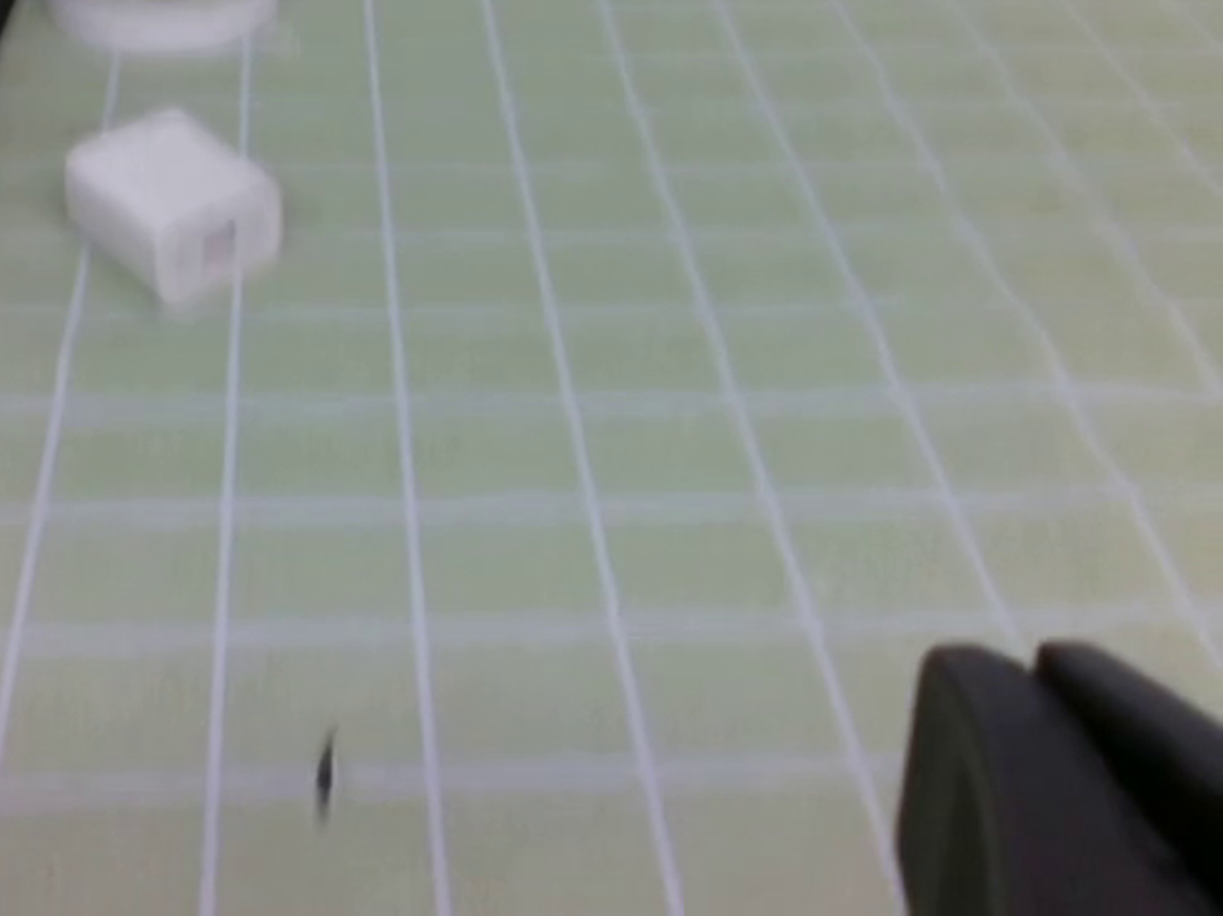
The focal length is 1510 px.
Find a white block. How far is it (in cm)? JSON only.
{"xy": [160, 193], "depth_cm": 45.7}
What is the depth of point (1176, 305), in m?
0.490
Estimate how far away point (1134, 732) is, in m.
0.099
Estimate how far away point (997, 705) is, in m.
0.103
